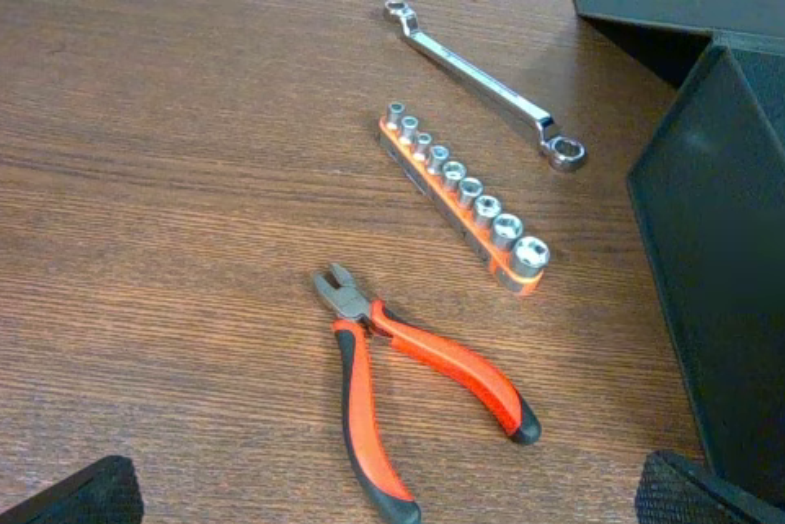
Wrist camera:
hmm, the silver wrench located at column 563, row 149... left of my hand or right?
Right.
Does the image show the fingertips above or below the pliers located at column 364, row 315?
The fingertips appear below the pliers located at column 364, row 315 in the image.
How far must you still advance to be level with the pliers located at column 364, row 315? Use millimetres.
119 millimetres.
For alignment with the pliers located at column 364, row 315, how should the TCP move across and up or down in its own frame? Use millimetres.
Move the gripper 11 millimetres left and 30 millimetres down.
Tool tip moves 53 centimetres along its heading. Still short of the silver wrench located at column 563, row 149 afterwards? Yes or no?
No.
